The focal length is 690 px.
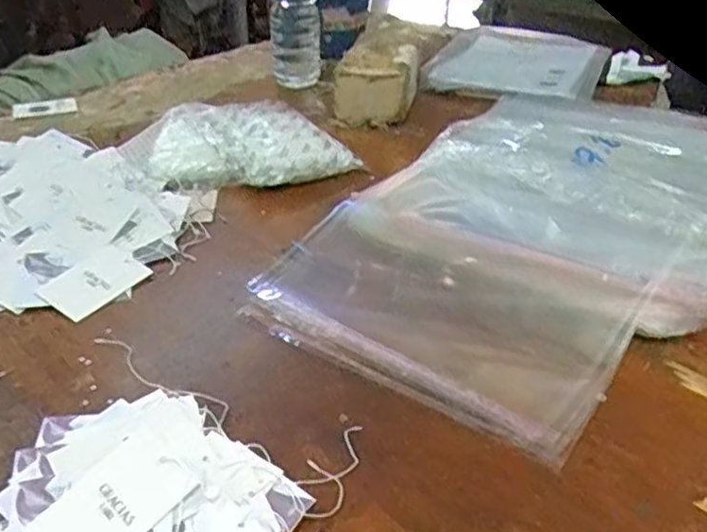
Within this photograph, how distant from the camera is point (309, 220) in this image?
2.456 feet

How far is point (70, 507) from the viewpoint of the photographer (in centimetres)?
40.8

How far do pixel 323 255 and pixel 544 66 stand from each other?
2.169ft

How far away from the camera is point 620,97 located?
1009 millimetres

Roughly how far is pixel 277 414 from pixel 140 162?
0.443 m

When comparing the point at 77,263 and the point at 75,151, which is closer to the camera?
the point at 77,263

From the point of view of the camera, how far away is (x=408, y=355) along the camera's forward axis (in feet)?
1.913

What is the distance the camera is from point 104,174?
0.744 metres

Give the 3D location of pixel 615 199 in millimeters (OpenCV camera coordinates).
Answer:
(251, -63, 657)

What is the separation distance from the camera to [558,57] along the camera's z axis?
1181 millimetres

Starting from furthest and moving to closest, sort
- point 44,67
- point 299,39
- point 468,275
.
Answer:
point 44,67
point 299,39
point 468,275

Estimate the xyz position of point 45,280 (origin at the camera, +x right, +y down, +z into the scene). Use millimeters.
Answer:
(-287, 13, 637)

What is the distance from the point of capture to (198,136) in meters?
0.846

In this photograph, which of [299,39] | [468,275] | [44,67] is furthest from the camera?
[44,67]

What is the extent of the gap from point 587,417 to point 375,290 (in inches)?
8.42

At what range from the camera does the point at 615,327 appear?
1.870 ft

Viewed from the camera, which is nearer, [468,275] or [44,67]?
[468,275]

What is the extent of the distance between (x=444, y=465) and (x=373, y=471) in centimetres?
4.9

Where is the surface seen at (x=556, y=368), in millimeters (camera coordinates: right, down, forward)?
(163, 82, 555)

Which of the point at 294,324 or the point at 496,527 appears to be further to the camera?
the point at 294,324

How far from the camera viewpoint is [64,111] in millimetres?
1022

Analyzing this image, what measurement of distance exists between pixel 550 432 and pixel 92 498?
31.0 centimetres

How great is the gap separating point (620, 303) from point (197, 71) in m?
0.853
